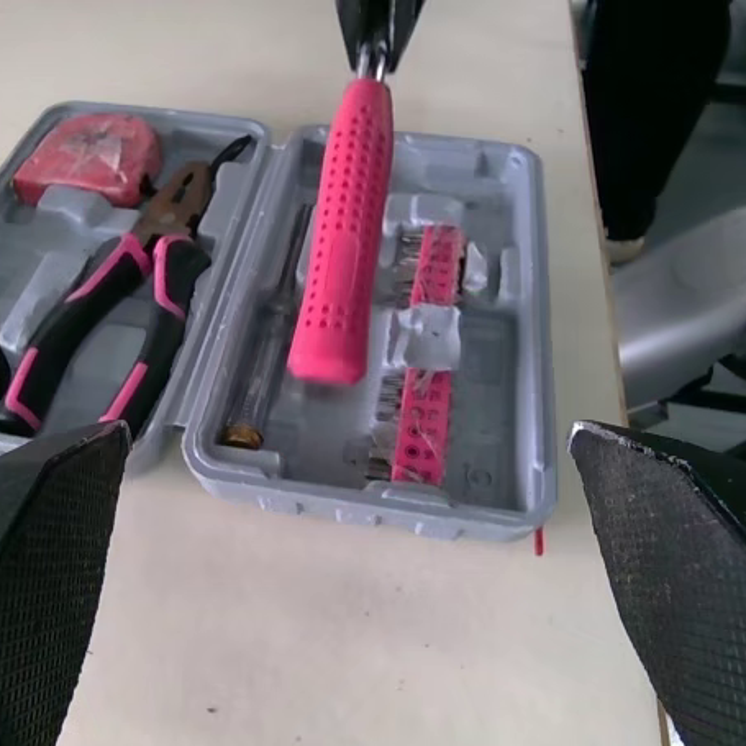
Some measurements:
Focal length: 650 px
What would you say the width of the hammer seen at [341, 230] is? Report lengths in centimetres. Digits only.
2.2
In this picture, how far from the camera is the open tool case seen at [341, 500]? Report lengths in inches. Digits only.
7.9
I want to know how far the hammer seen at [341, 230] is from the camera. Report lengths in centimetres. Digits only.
20.5
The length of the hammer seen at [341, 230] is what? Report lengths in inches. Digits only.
4.1
